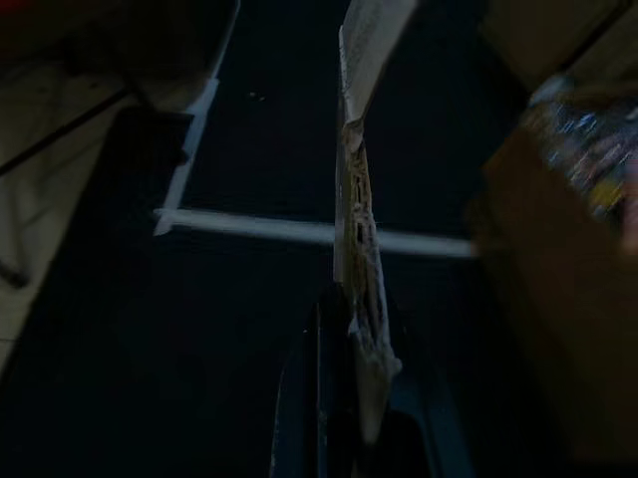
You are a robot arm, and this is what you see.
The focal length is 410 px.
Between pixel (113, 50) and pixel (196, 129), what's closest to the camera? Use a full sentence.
Comparing how far pixel (113, 50) and pixel (196, 129) are from the camera, the nearer is pixel (113, 50).
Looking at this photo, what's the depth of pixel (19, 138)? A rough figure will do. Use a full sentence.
The distance from the camera to pixel (19, 138) is 35 in.
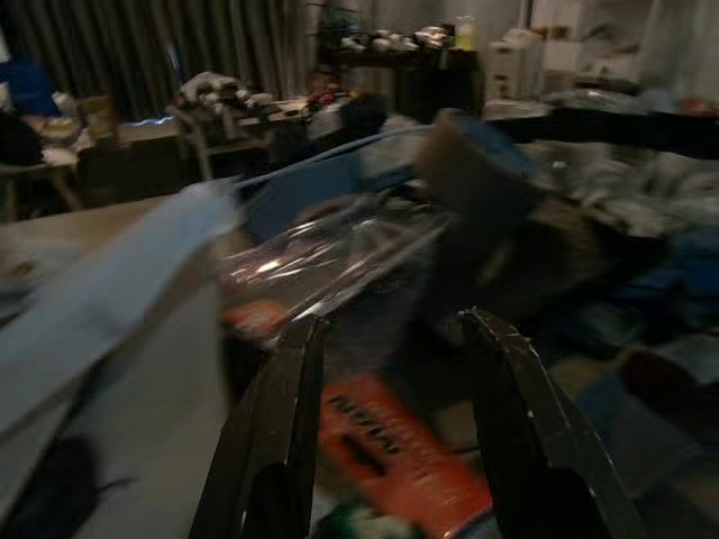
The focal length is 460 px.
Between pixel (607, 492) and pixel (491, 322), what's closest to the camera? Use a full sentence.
Comparing how far pixel (607, 492) and pixel (491, 322) are from the camera, the nearer is pixel (607, 492).
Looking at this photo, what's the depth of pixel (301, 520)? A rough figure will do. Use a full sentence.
The distance from the camera to pixel (301, 520) is 3 in.
